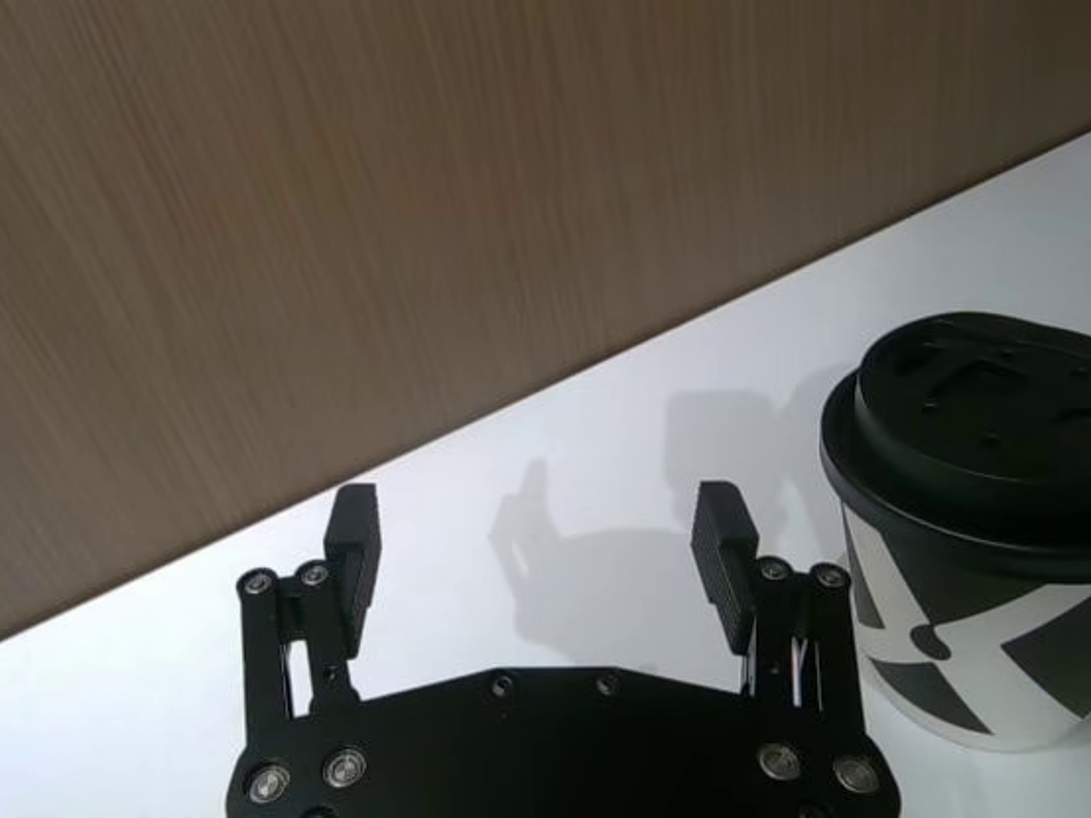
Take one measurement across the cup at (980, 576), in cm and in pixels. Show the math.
True span: about 12.4 cm
Endpoints: (980, 312), (980, 748)
Span in pixels = 748 - 312 = 436 px
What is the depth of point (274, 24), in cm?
31.1
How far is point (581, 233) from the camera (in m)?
0.416
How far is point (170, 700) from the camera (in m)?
0.306
